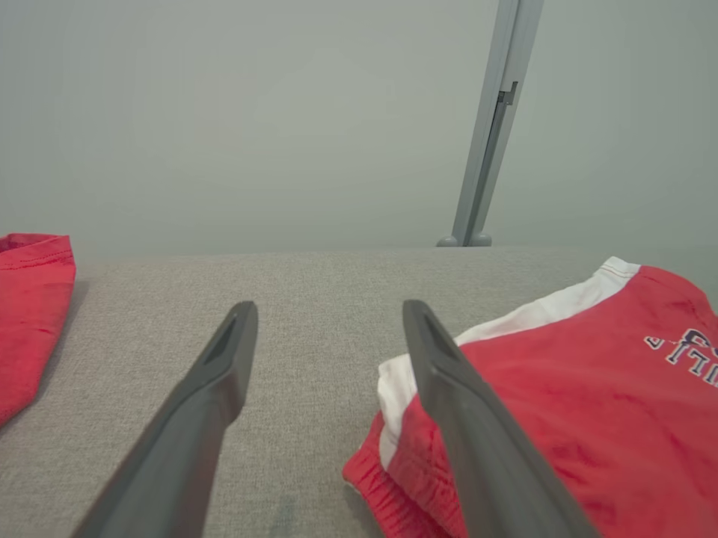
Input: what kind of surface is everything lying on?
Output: A flat, grey, finely speckled surface.
Input: Please determine how far apart the grey post seen at (x=488, y=150) and the spot at pixel (x=564, y=106) are. Roughly is fine.
Output: 14cm
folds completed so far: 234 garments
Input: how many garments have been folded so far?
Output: 234 garments
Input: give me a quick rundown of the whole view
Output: Two gripper fingers reach in from the bottom over a grey speckled surface. A red and white piece of fabric with some white lettering is bunched up on the right, and another red piece is at the left edge. Behind them are a pale plain backdrop and a leaning metal post.
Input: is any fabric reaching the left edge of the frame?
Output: Yes, a piece of red fabric is cut off by the left edge.
